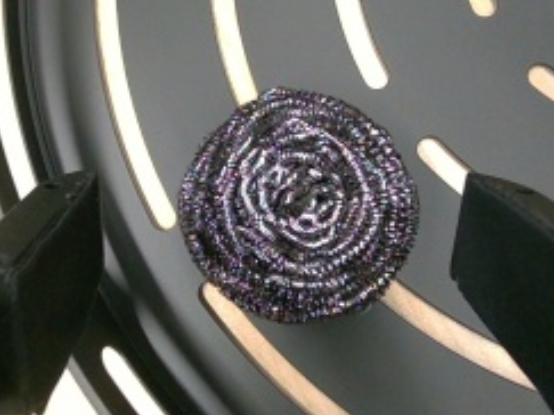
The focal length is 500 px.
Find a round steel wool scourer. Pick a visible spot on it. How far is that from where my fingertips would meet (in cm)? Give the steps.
Where the fingertips would meet: at (268, 190), depth ≈ 11.2 cm
Round steel wool scourer: at (299, 194), depth ≈ 11.8 cm
Forward = object depth - fingertip depth = 11.8 - 11.2 = 0.6 cm
Right of the fingertips ≈ 0.8 cm
Down from the fingertips ≈ 0.1 cm
Total distance = sqrt(forward^2 + right^2 + down^2) = sqrt(0.6^2 + 0.8^2 + 0.1^2) = 1.0 cm
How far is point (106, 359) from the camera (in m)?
0.154
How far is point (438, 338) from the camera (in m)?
0.148
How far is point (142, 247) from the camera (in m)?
0.160
